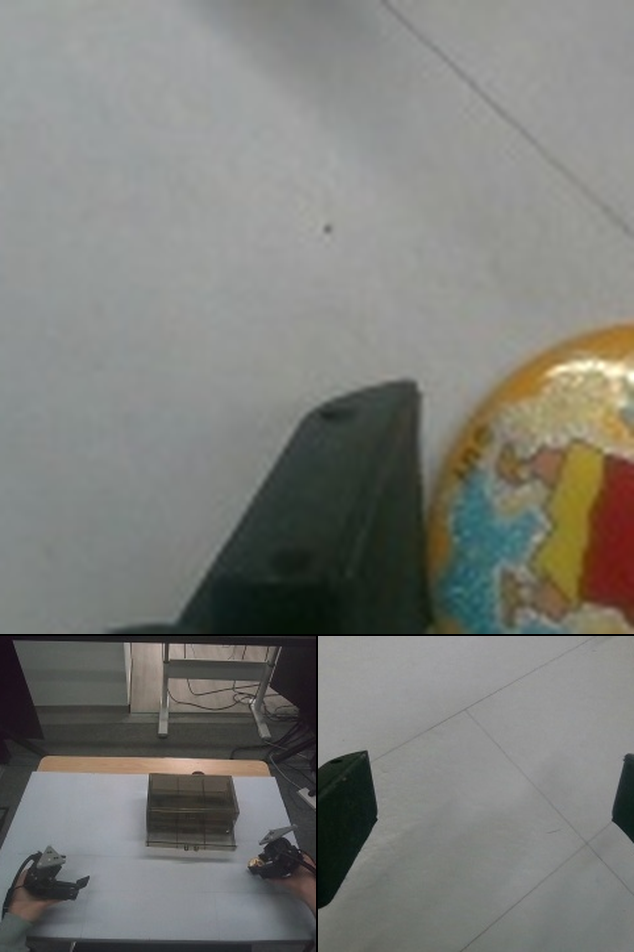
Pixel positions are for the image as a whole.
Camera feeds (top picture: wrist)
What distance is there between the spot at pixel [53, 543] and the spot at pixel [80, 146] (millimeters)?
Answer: 41 mm
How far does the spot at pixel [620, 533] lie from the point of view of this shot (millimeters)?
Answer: 85 mm
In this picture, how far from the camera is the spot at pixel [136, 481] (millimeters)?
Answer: 117 mm
